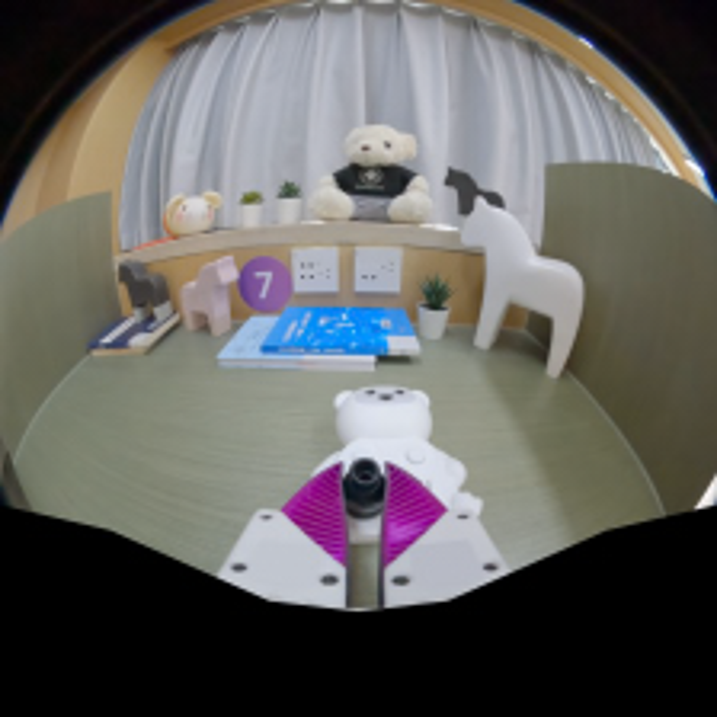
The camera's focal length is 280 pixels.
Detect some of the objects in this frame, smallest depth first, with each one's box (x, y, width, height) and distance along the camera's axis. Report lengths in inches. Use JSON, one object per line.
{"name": "white plush toy", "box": [314, 384, 169, 160], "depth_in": 8.7}
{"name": "white bear figurine", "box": [333, 384, 99, 61], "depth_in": 8.9}
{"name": "white horse figurine", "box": [461, 195, 122, 183], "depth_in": 14.6}
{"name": "light blue book", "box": [218, 317, 157, 54], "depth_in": 16.2}
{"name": "black horse figurine", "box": [118, 259, 52, 48], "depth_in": 17.4}
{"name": "blue book", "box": [262, 307, 157, 48], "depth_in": 17.4}
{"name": "white horse figurine", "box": [182, 256, 58, 80], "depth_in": 17.9}
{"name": "small potted plant", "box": [419, 272, 36, 67], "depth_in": 18.5}
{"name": "black horse figurine", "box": [445, 166, 61, 48], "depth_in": 19.0}
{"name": "teddy bear", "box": [310, 125, 122, 99], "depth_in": 19.1}
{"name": "white plush toy", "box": [163, 192, 61, 45], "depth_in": 19.1}
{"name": "white wall socket", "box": [355, 246, 48, 48], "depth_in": 19.5}
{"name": "white wall socket", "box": [291, 246, 48, 48], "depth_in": 19.6}
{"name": "purple round number sign", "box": [237, 256, 54, 58], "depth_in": 20.3}
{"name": "small potted plant", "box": [275, 182, 26, 42], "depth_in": 20.4}
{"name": "small potted plant", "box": [240, 192, 22, 35], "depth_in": 21.9}

